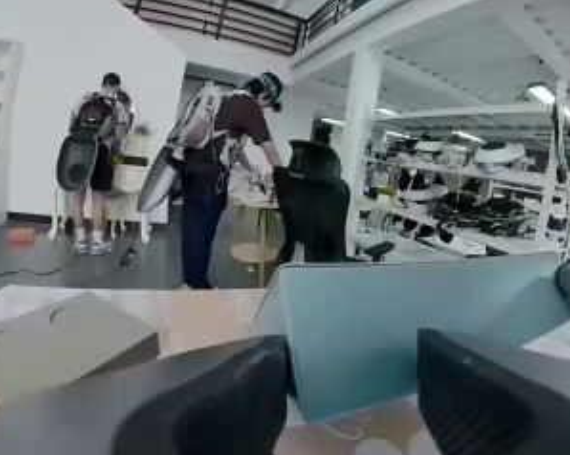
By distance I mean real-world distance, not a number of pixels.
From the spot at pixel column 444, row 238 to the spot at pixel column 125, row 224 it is 354 centimeters.
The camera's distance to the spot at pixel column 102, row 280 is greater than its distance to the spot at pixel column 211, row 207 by 37 centimeters.
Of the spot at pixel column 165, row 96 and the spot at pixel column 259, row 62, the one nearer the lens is the spot at pixel column 165, row 96.
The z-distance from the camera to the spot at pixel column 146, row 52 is 278 centimeters.
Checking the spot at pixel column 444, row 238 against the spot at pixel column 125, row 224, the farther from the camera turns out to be the spot at pixel column 125, row 224.
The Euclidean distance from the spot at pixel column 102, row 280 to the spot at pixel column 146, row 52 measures 234 centimeters.
